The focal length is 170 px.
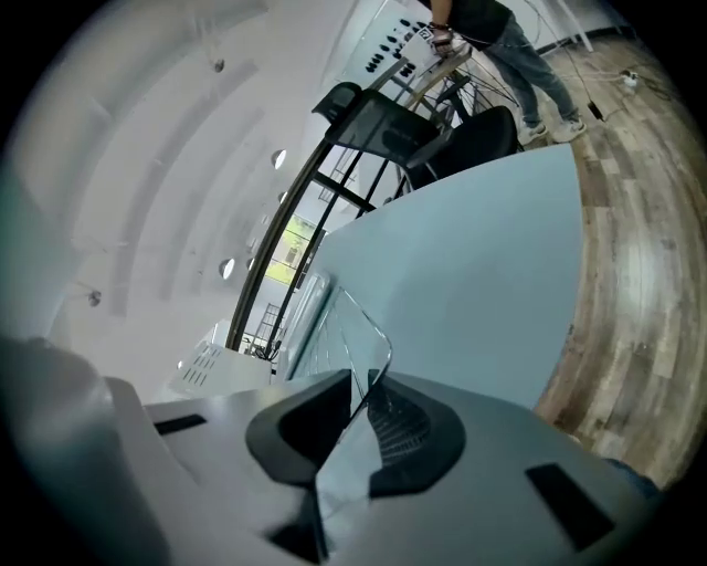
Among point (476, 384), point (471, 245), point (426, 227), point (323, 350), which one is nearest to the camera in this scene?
point (476, 384)

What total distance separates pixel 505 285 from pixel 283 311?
0.966 meters

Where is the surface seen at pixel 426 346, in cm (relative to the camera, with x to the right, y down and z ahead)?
(4.7, 3.9, 10.3)

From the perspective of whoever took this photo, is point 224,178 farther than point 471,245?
Yes

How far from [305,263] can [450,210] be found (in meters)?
0.861

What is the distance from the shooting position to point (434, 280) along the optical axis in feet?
0.396

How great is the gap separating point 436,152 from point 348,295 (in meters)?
0.602

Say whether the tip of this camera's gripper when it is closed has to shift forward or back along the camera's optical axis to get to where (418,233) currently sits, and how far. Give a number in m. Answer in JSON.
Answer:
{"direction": "forward", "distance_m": 0.054}

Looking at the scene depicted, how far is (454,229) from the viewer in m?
0.121

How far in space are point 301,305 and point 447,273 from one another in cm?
44.0

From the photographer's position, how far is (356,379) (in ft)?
0.493

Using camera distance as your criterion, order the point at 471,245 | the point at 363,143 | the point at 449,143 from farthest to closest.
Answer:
the point at 363,143 > the point at 449,143 > the point at 471,245

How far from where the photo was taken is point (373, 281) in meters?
0.198

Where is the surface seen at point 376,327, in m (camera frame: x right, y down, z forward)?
(0.018, 0.039, 0.158)

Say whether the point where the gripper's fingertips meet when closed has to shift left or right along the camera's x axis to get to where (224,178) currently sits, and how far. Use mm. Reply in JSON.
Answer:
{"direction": "left", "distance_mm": 3114}

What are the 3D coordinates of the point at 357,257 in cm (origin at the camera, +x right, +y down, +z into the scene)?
(0.0, -5.2, 27.6)

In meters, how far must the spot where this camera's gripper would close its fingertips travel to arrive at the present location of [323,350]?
0.145

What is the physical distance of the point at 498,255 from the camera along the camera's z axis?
8.2 centimetres

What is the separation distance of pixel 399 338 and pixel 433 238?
0.306ft

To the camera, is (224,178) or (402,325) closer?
(402,325)

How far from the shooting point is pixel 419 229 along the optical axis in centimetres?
16.2

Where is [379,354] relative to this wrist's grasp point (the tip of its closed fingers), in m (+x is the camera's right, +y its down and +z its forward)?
(0.026, 0.005, 0.032)

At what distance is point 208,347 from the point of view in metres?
0.408

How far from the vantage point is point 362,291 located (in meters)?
0.211

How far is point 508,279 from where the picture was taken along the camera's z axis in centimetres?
7.3

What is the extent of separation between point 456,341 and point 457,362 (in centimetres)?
1.2

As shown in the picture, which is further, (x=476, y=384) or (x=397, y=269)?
(x=397, y=269)
